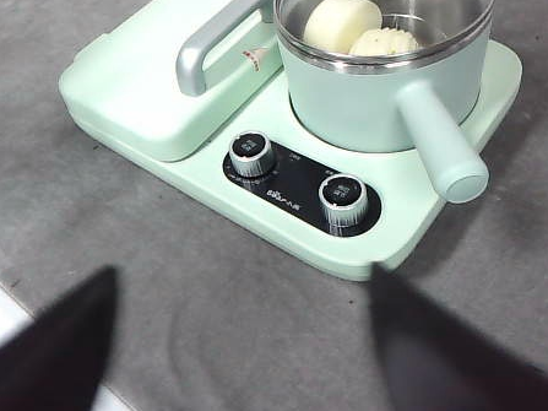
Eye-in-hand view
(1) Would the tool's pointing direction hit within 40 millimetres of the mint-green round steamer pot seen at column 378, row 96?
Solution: no
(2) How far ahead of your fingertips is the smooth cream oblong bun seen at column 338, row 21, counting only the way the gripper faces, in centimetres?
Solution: 32.7 centimetres
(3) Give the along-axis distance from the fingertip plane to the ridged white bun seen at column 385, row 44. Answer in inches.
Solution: 11.9 inches
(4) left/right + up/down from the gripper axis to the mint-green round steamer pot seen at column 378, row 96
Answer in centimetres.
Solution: right 9.3 centimetres, down 3.0 centimetres
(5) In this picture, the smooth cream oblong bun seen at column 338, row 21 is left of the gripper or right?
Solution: right
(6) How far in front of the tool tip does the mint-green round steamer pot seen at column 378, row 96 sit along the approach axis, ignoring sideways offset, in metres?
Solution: 0.258 metres
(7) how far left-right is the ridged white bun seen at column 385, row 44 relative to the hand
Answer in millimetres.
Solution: right 106 millimetres
